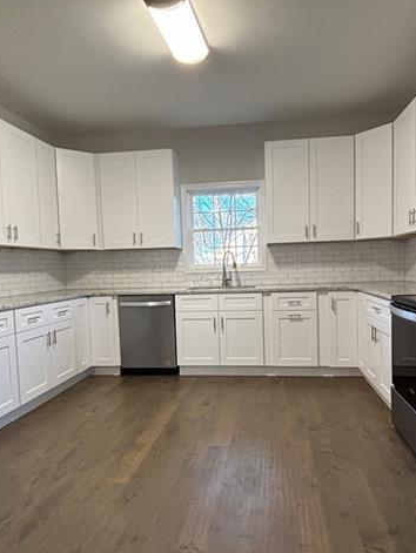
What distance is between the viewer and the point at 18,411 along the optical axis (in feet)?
10.5

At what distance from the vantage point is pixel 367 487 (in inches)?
76.1

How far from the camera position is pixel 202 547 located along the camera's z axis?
1.58 meters

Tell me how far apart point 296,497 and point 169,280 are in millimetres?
3105

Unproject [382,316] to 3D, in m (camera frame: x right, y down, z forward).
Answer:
(1.37, 0.32, 2.92)

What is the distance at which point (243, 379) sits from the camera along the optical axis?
13.0ft

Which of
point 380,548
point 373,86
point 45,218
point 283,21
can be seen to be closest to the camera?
point 380,548

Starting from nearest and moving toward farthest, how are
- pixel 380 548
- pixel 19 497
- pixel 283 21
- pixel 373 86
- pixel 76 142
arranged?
pixel 380 548, pixel 19 497, pixel 283 21, pixel 373 86, pixel 76 142

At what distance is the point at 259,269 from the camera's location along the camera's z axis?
4.49 m

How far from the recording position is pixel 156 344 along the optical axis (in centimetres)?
420

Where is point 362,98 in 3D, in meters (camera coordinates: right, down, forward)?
(1.50, -1.71, 3.70)

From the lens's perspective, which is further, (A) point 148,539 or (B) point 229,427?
(B) point 229,427

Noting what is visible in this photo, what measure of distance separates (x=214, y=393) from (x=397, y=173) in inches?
104

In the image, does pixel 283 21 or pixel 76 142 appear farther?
pixel 76 142

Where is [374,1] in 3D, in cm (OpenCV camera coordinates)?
(99, -162, 228)

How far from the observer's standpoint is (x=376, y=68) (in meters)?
3.11

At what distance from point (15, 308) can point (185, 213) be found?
7.25 ft

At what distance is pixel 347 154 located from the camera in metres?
3.94

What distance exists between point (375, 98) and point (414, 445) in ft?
10.3

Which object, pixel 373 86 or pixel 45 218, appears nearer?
pixel 373 86

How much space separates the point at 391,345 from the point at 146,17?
2.69 metres

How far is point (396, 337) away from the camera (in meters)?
2.52

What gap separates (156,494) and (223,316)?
7.30 ft
